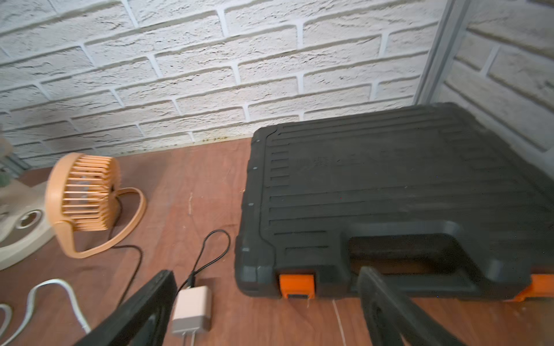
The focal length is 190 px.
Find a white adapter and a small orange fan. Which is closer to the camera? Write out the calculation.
White adapter: pixel (192, 308), depth ≈ 24.5 cm
Small orange fan: pixel (81, 191), depth ≈ 32.7 cm
Comparison: 24.5 < 32.7
Closer to the camera: white adapter
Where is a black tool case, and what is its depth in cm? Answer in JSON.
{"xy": [389, 186], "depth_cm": 24.9}
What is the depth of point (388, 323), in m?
0.080
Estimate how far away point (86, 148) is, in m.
0.570
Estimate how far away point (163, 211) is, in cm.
40.1
